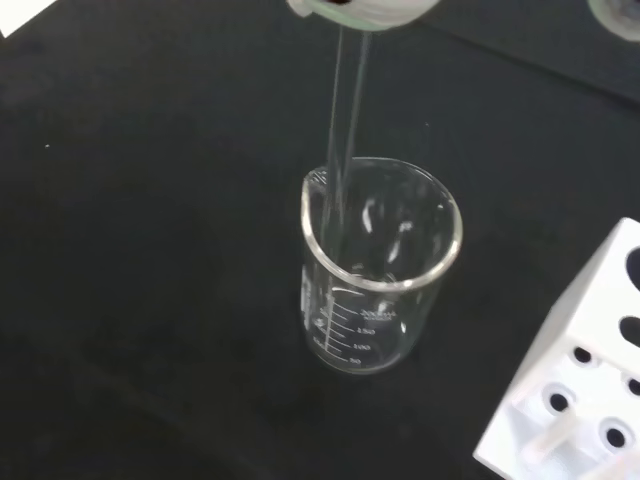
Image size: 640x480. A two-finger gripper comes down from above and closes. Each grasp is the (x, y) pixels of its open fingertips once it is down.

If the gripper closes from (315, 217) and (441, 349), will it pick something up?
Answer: No

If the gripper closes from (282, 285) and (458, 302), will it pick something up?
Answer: Yes

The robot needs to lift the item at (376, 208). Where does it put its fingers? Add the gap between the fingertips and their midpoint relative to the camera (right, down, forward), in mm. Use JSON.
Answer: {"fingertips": [[276, 229], [468, 274]], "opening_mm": 90, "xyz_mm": [22, 5, 280]}

